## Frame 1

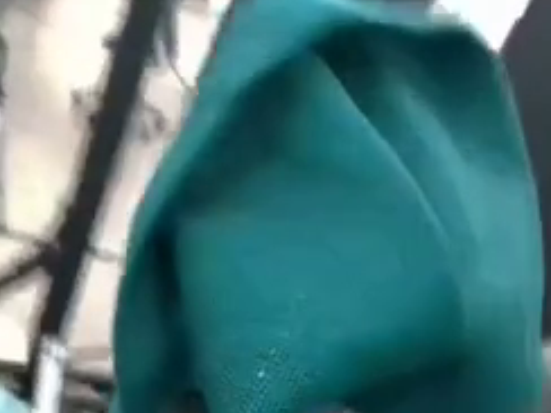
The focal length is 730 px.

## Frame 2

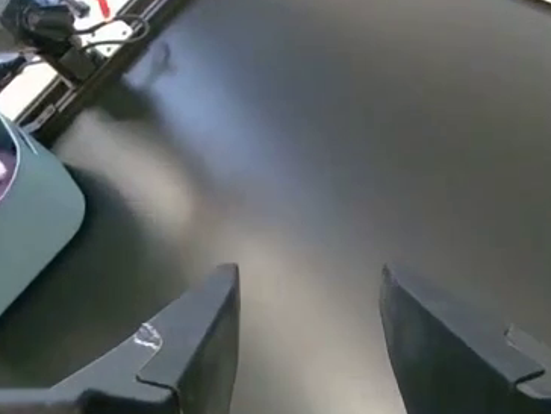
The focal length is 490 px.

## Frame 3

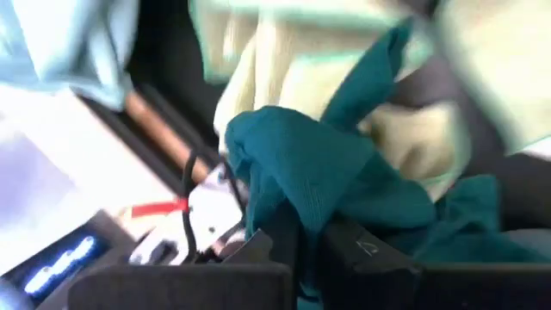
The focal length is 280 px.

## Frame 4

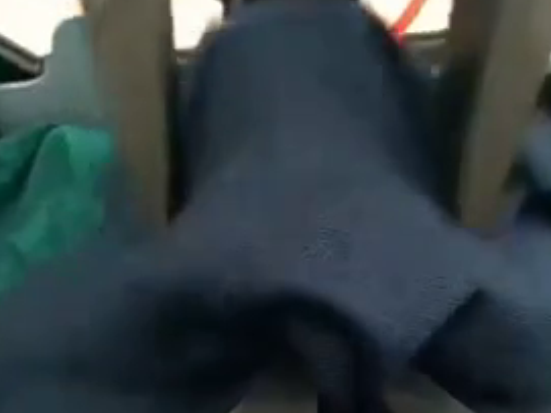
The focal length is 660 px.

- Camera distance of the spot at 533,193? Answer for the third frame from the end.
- Roughly 389 mm
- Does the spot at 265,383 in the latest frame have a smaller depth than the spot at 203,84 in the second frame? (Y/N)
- Y
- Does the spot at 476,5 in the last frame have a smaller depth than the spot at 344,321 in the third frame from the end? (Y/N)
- Y
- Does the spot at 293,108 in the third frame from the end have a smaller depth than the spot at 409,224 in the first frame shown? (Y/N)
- N
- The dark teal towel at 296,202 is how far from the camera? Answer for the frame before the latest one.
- Roughly 84 mm
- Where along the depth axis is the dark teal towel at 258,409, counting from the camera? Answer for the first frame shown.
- Roughly 94 mm
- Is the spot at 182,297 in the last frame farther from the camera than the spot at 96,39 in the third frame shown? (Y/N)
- N
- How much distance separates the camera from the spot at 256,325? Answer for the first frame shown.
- Roughly 99 mm
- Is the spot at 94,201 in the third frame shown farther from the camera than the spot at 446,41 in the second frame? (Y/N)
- N
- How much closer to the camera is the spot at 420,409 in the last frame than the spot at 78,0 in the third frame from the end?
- 683 mm
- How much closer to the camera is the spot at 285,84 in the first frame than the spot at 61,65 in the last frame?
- 271 mm
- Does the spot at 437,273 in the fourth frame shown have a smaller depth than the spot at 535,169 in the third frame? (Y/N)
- Y
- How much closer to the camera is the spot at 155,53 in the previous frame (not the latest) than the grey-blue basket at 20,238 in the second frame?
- 250 mm
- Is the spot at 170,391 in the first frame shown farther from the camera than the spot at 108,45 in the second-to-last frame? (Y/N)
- N
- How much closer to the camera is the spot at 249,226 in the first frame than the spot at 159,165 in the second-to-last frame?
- 184 mm
